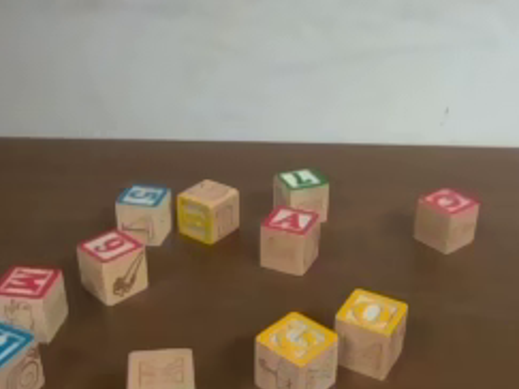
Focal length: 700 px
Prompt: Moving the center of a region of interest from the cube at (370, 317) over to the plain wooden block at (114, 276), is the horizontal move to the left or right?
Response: left

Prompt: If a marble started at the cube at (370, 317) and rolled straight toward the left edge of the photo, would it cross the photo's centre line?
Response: yes

